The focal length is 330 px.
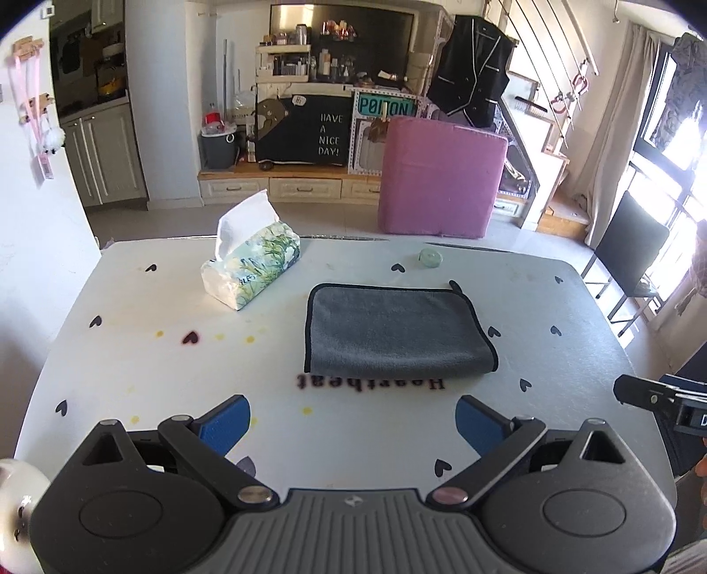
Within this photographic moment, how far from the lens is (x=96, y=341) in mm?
447

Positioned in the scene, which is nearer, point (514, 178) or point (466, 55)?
point (466, 55)

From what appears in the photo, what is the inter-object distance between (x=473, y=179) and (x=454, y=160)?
188mm

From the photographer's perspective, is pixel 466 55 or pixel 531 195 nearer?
pixel 466 55

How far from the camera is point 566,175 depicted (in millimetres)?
2338

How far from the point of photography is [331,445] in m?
0.400

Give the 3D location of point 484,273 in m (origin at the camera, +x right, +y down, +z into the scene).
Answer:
(0.284, -0.104, 0.663)

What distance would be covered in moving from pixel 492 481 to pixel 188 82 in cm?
221.5

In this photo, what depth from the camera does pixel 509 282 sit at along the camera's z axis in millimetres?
655

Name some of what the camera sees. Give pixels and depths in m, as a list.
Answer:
- white table (132, 361): 0.435 m
- tissue pack (249, 267): 0.507 m
- grey towel (393, 329): 0.521 m
- small green round lid (430, 257): 0.657 m
- pink cushion (442, 176): 1.748 m

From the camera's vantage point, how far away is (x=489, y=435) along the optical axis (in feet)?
0.363

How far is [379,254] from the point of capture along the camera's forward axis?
2.183 feet

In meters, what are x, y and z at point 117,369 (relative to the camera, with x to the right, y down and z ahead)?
(-0.372, 0.075, 0.423)

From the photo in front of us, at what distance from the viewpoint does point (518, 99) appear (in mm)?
1516

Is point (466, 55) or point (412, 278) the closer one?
point (412, 278)

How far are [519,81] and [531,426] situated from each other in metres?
2.247

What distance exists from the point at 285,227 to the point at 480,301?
39.4 cm

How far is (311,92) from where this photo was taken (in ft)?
5.271
